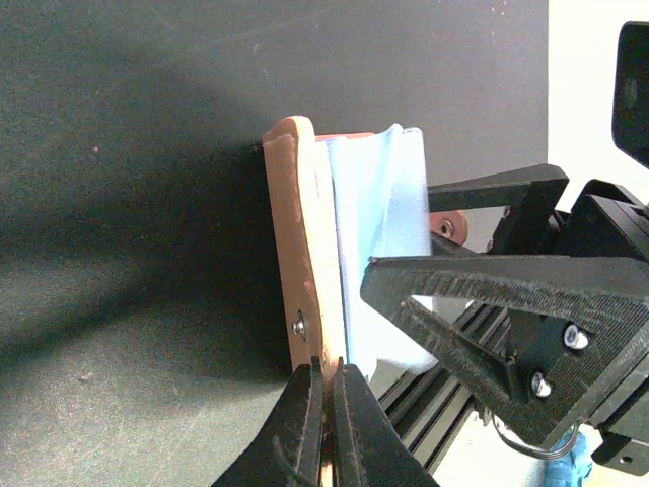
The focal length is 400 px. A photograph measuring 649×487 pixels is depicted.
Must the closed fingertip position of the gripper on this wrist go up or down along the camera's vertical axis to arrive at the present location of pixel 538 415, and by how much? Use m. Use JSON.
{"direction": "down", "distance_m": 0.019}

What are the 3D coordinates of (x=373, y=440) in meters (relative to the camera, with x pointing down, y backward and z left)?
(0.030, -0.061, -0.007)

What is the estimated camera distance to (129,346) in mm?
114

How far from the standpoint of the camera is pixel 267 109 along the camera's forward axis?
0.494 ft

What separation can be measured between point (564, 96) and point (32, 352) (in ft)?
2.34

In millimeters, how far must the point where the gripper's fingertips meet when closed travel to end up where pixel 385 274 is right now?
44

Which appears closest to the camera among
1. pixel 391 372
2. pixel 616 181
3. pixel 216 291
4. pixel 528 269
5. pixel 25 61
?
pixel 25 61

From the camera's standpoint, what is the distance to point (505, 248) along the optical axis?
0.587 ft

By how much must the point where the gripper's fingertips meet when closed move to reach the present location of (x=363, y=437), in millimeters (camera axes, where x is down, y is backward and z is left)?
(-3, 34, -5)

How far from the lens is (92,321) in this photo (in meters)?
0.11

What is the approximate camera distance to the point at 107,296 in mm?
109

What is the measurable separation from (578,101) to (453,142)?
1.432 ft

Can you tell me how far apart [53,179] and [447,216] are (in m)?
0.15

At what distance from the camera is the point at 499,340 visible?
14.89 inches

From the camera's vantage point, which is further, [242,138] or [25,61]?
[242,138]

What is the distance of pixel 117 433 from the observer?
0.369 ft

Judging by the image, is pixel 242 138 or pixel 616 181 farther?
pixel 616 181

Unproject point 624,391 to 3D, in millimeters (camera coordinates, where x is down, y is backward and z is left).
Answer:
(39, -107, -81)

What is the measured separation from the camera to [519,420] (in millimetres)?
125

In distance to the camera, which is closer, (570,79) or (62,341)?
(62,341)

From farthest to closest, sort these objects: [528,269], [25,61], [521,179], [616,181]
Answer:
[616,181]
[521,179]
[528,269]
[25,61]

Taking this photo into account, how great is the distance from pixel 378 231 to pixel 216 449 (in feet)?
0.32

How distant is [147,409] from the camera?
11.9 centimetres

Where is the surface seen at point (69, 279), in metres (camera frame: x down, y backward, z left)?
(0.008, -0.101, 0.066)

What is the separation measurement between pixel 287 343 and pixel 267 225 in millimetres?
50

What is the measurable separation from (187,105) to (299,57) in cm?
6.0

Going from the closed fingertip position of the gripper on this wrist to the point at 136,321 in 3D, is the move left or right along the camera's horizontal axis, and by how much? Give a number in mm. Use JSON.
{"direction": "left", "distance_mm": 56}
